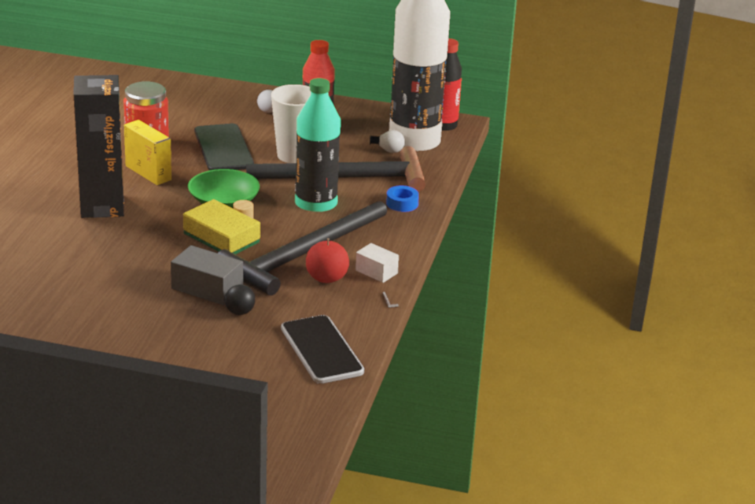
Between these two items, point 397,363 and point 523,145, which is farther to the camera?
point 523,145

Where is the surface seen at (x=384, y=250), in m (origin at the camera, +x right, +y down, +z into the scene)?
(0.010, -0.002, 2.297)

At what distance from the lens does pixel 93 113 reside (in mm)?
2314

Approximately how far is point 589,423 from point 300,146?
1.431 m

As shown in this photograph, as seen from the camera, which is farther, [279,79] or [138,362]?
[279,79]

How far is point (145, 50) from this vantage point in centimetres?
300.8

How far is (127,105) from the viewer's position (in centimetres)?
254.3

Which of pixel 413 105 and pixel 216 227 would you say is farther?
pixel 413 105

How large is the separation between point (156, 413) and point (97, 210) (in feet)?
3.199

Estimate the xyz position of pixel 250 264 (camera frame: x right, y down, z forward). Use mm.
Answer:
(-182, 19, 2255)

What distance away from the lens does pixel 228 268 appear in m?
2.207

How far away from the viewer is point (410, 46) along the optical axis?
255.3cm

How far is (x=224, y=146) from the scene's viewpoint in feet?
8.558

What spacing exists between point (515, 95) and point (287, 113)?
2.638 metres

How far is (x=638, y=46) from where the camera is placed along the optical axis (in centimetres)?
547.9

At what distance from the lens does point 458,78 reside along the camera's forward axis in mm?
2674

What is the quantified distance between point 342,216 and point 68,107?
59.6 centimetres

